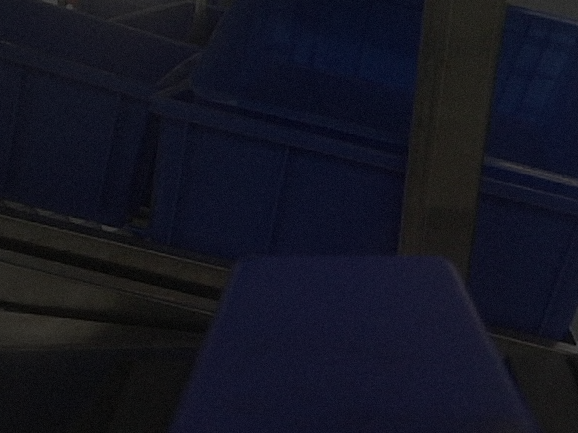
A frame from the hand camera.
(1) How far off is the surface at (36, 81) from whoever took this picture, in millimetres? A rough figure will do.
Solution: 750
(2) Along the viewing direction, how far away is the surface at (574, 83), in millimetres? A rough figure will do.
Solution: 885
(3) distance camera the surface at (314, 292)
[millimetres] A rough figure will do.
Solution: 108
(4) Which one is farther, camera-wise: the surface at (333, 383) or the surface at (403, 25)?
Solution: surface at (403, 25)
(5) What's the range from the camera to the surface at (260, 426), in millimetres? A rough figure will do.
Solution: 75
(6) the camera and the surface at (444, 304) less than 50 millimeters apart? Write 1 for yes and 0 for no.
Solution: 0
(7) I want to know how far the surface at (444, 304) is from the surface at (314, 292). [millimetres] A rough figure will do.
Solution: 19
